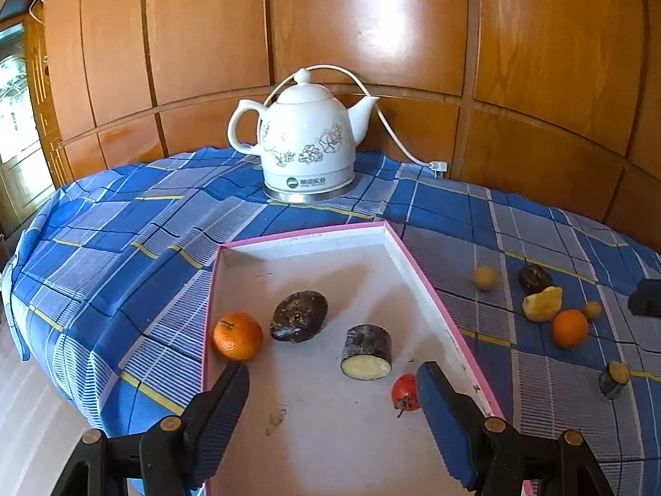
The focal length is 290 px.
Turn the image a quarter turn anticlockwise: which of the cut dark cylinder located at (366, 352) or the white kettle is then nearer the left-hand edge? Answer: the white kettle
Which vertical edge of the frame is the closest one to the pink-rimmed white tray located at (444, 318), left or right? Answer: right
